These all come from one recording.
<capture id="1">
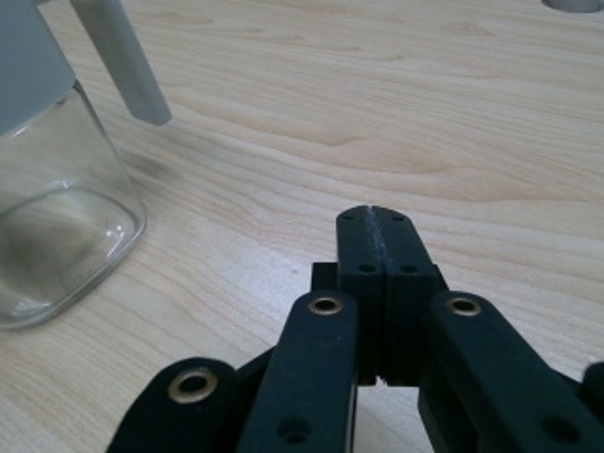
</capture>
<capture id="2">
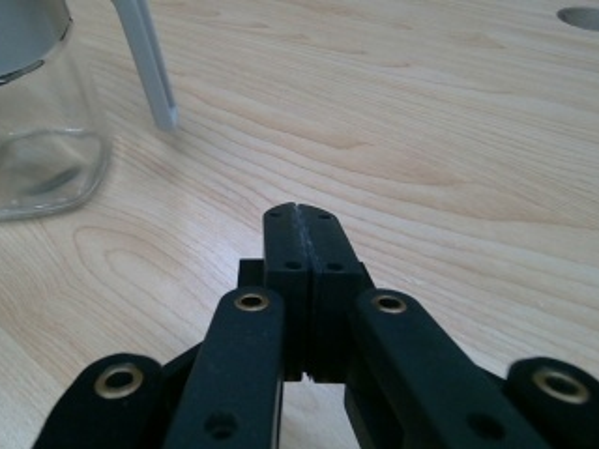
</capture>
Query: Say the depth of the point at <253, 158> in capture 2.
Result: 21.4 cm
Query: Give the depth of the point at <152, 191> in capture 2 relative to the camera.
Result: 19.4 cm
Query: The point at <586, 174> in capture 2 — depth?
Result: 21.4 cm
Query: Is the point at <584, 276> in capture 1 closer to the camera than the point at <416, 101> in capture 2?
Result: Yes
